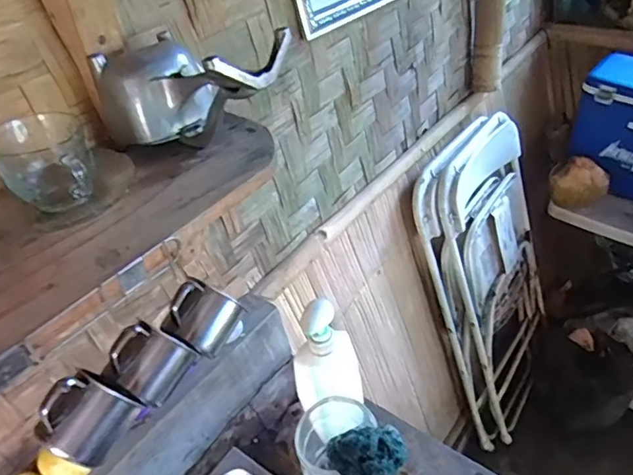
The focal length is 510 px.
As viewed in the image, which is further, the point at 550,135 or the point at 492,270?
the point at 550,135

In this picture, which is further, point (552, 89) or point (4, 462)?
point (552, 89)

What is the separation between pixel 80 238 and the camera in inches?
19.40

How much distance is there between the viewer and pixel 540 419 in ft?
4.963

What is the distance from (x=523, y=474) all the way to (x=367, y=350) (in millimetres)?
772

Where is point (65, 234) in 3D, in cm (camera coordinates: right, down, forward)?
(-23.1, -0.3, 49.6)

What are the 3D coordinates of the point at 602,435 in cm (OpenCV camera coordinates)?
(86.3, 59.6, 145.4)

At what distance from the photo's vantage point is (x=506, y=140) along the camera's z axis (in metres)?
1.333

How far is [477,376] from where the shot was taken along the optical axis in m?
1.399

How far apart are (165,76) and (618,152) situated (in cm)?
133.7

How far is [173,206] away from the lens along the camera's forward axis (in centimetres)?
52.7

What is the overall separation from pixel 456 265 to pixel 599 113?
2.213 feet

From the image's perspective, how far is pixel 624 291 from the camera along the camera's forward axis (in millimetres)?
1823

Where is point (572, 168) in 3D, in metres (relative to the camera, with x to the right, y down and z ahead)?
(0.756, -0.203, 1.425)

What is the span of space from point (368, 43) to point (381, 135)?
192 millimetres

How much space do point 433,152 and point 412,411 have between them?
0.660 meters

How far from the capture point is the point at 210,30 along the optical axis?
714mm

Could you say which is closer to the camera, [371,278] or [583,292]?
[371,278]

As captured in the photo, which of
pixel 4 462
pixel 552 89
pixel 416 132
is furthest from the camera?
pixel 552 89

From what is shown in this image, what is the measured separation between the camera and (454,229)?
1.169 m

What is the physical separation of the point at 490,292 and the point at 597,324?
67.3 centimetres

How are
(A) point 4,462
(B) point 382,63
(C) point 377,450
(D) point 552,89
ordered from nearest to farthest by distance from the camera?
(C) point 377,450 → (A) point 4,462 → (B) point 382,63 → (D) point 552,89

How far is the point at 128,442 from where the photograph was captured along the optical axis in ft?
2.193
